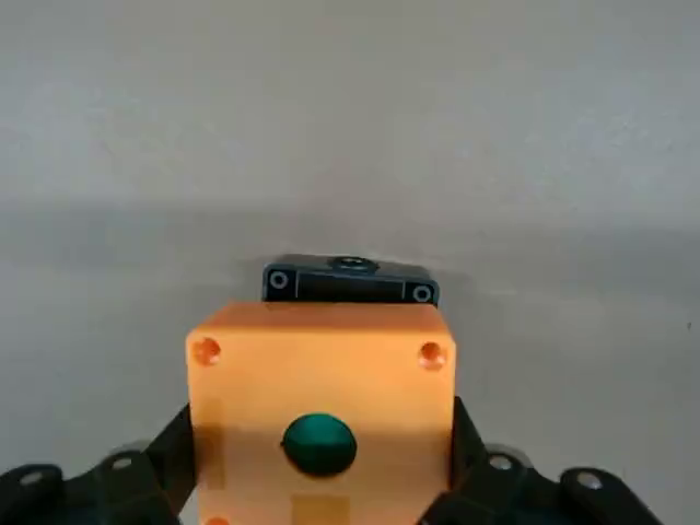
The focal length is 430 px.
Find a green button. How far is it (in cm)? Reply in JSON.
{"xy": [317, 444], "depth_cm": 12.1}
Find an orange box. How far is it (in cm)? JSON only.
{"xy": [319, 383], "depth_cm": 11.9}
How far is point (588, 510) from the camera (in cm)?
8.4
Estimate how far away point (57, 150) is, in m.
0.191
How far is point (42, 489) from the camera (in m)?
0.091
